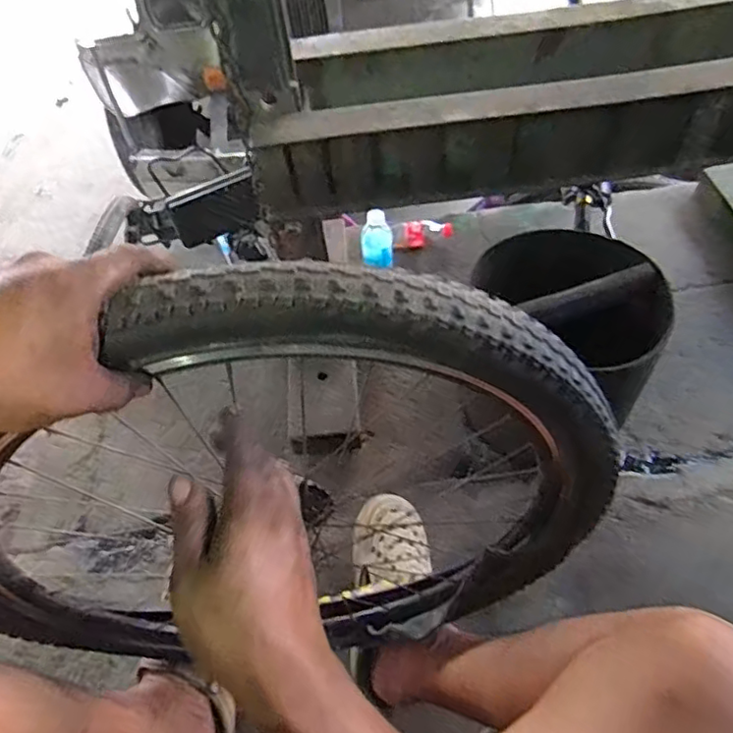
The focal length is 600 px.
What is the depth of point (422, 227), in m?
1.379
